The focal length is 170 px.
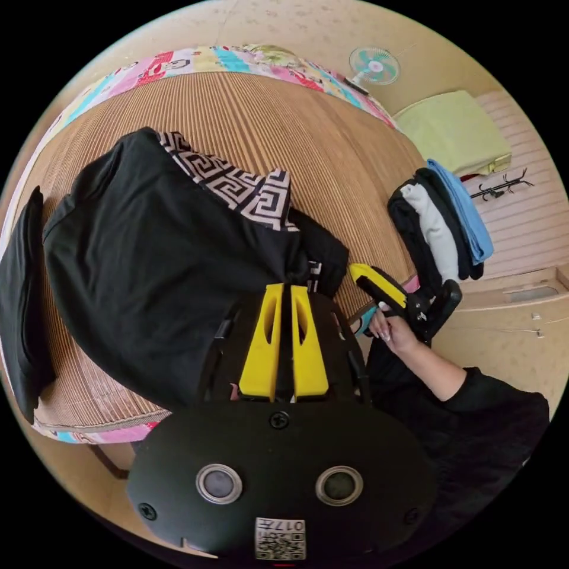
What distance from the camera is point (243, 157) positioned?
284 millimetres

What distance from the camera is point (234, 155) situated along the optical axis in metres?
0.276

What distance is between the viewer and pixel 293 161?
1.058 ft

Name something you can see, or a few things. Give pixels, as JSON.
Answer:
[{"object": "striped bamboo mat", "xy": [332, 154]}, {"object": "black long sleeve", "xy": [160, 261]}]
